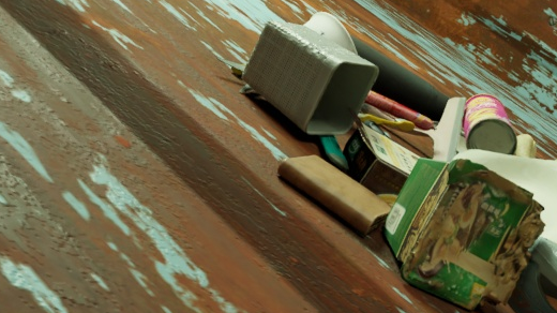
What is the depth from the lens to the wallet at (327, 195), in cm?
93.0
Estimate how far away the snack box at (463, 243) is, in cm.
89.2
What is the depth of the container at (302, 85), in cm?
109.1
